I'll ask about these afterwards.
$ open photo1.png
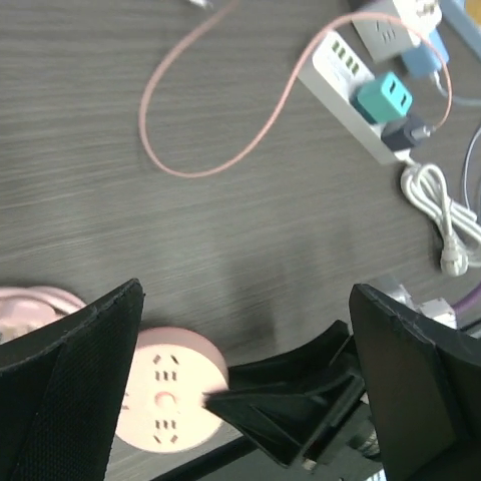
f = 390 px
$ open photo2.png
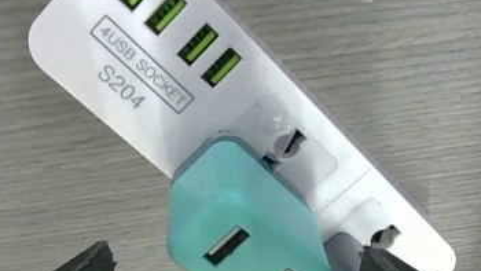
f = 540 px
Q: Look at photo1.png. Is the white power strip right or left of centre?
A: right
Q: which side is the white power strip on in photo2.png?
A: left
